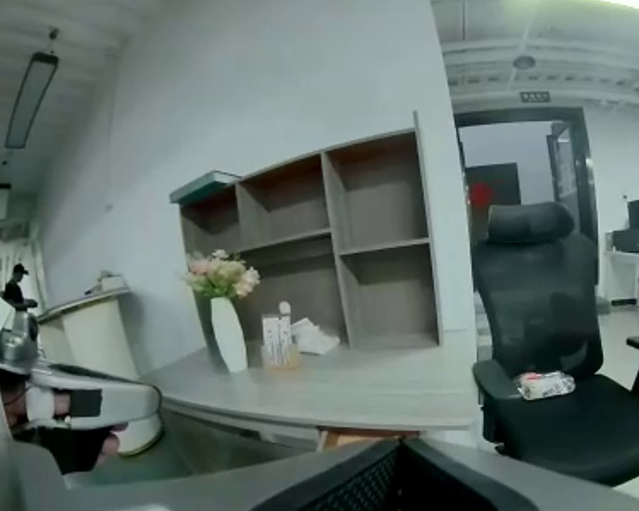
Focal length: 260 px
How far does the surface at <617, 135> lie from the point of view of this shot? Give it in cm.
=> Approximately 168.6 centimetres.
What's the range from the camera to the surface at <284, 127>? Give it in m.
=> Close to 0.905 metres.
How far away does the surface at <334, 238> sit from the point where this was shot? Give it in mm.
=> Around 703 millimetres.
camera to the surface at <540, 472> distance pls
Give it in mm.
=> 42 millimetres.
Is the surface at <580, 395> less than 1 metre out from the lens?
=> Yes
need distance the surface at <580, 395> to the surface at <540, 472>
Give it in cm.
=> Just about 89.7 centimetres.
